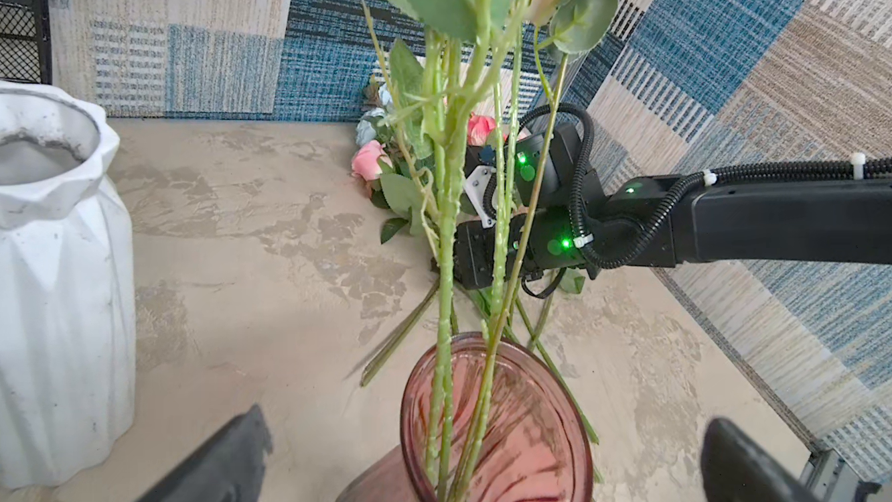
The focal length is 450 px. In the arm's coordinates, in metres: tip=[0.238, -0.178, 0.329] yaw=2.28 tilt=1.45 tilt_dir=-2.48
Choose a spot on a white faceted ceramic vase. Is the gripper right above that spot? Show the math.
White faceted ceramic vase: pixel (12, 299)
Spot straight below the gripper: below the image
Error right in the image ~ -0.160 m
Error up in the image ~ 0.086 m
Image right, in the arm's axes = (cos(yaw), sin(yaw)) = (cos(2.28), sin(2.28)) = (-0.651, 0.759)
Image up, in the arm's axes = (-sin(yaw), cos(yaw)) = (-0.759, -0.651)
Move = error right * image right + error up * image up = -0.160 * (-0.651, 0.759) + 0.086 * (-0.759, -0.651) = (0.039, -0.177) m
Target = tip + move = (0.238, -0.178) + (0.039, -0.177) = (0.277, -0.355) m
Distance to move = sqrt(0.039**2 + (-0.177)**2) = 0.181 m
Lined up (within 0.02 m)? 0.181 >= 0.02, so no
